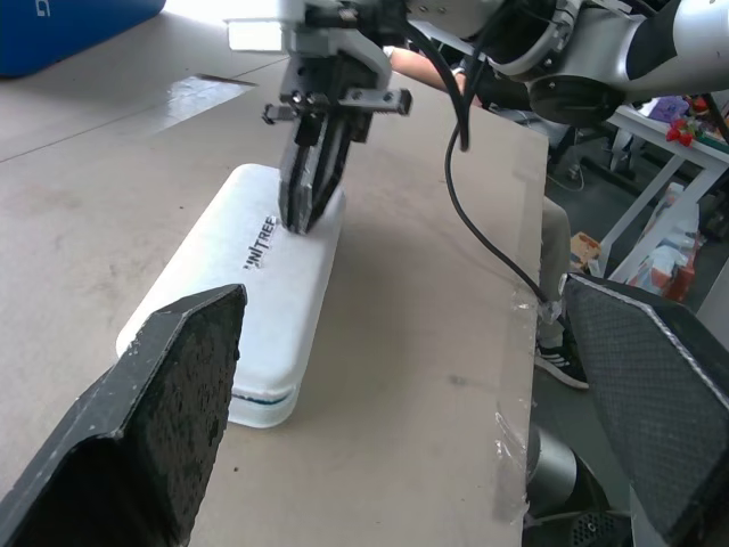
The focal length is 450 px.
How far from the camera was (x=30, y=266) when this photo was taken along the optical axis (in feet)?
0.751

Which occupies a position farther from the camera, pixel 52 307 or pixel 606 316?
pixel 52 307

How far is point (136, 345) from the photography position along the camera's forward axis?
0.067m

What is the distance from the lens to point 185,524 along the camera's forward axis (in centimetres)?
6.8

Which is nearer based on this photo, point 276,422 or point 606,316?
point 606,316

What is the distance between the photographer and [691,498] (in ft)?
0.198

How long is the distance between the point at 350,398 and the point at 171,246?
0.141 metres

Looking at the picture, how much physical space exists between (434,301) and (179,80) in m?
0.348

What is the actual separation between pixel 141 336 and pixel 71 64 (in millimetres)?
462

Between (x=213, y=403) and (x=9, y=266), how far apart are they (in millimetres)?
211

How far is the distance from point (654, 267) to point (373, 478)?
131.9 cm

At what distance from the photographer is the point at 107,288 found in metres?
0.234

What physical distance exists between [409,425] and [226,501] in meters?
0.097

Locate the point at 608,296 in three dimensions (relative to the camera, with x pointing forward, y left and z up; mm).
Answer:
(82, -44, -4)

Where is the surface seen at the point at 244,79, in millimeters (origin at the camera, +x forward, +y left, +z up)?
(501, 136, 217)

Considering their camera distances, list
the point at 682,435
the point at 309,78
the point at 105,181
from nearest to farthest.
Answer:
1. the point at 682,435
2. the point at 309,78
3. the point at 105,181

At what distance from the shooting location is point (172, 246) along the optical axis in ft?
0.890

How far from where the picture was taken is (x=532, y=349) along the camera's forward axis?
308mm

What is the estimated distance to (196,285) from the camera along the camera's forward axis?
220mm

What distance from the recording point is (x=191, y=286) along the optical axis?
21.9cm

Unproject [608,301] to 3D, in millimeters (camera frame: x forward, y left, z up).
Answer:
(82, -44, -5)

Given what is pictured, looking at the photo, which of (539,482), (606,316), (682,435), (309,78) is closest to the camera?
(682,435)
